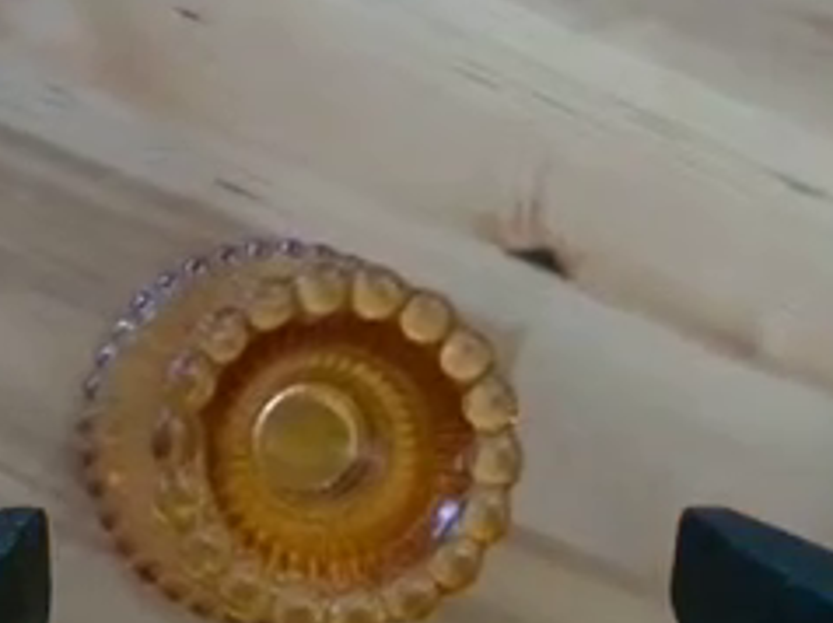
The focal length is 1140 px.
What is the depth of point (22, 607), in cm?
9.6
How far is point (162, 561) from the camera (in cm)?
20.2
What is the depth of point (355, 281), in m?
0.204
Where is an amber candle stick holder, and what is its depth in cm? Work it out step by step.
Pixel: (299, 428)
Edge pixels: (85, 403), (516, 475)
Size in pixels = sqrt((516 - 85)^2 + (475 - 403)^2) = 437 px
Physical size ≈ 7.9 cm
Distance = focal length * physical size / size in pixels = 1140 * 7.9 / 437 = 20.6 cm
